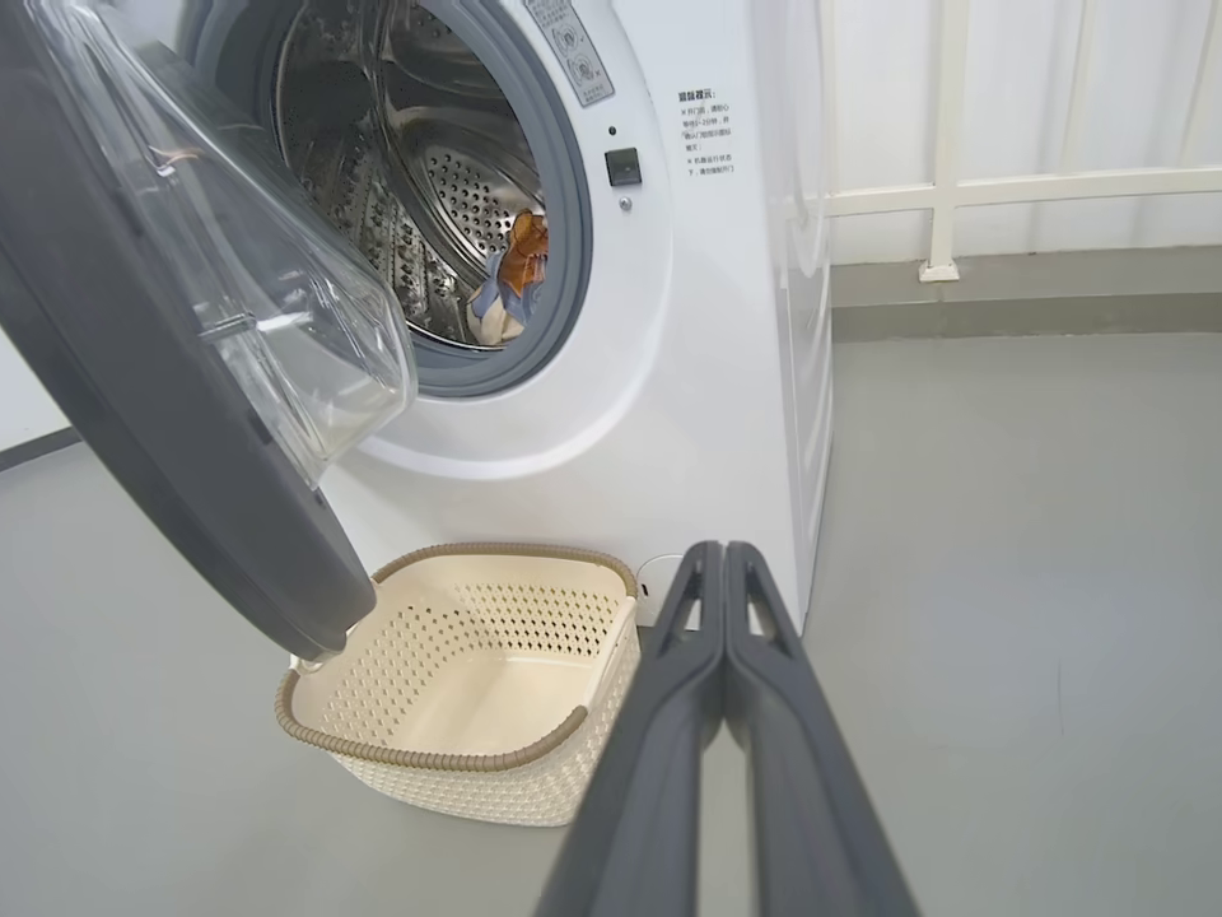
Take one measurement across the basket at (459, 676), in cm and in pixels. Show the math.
Physical span ≈ 22.4 cm
Endpoints: (405, 801), (516, 546)
Span in pixels = √((516 - 405)² + (801 - 546)²) = 278 px
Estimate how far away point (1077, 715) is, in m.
0.520
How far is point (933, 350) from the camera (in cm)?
113.1
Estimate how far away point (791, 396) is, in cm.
47.6
